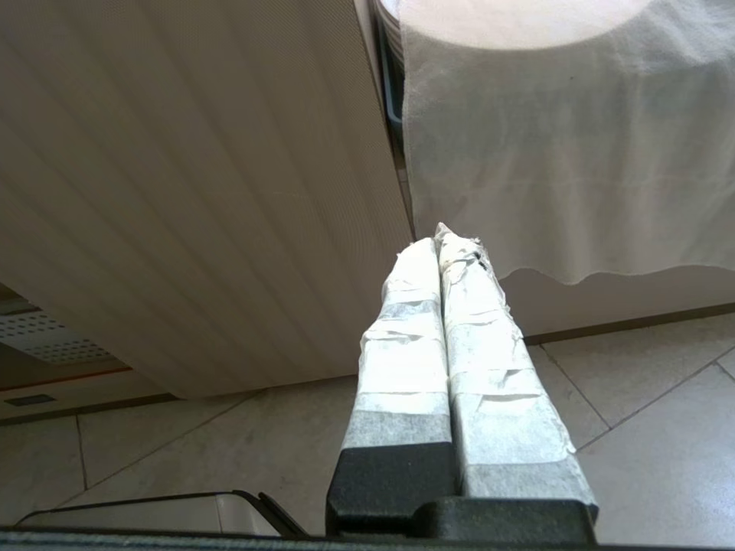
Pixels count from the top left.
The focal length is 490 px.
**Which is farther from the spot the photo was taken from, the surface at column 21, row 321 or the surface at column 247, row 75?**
The surface at column 21, row 321 is further.

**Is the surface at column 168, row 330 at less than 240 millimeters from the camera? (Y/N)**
N.

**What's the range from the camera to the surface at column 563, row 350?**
Somewhere near 699 millimeters.

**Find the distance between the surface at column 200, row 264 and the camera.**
489 millimeters from the camera.

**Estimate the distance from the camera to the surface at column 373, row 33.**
349 millimeters from the camera.

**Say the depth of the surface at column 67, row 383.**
That's 755 millimeters.

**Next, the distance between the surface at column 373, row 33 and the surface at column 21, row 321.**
About 630 millimeters.

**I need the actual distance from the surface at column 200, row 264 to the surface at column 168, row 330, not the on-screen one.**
Close to 145 millimeters.

